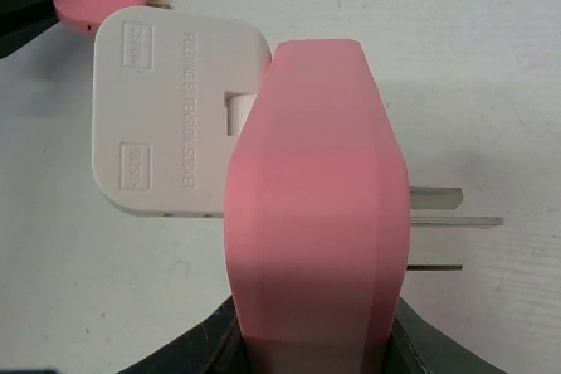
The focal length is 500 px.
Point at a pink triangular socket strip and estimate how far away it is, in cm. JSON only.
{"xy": [316, 187], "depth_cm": 8.0}
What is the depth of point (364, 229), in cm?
8.0
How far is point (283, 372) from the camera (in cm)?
10.6
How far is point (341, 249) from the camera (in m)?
0.08
